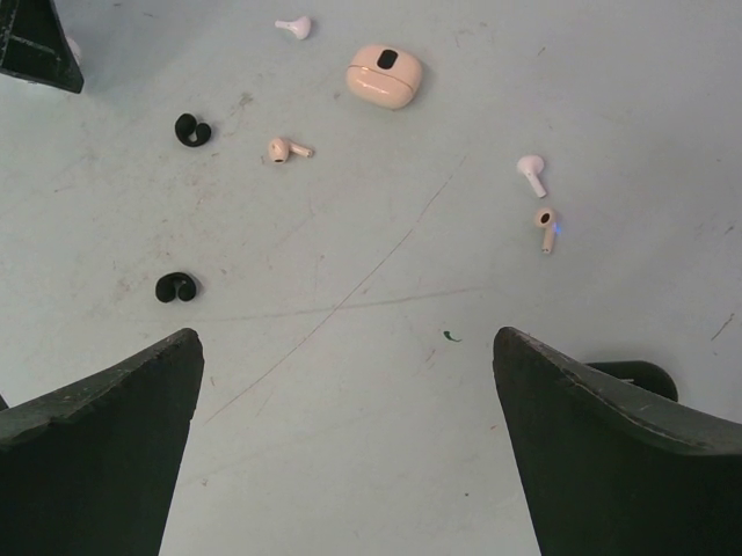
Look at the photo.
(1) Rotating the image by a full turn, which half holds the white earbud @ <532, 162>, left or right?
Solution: right
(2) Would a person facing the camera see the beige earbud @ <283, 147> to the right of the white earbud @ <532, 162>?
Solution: yes
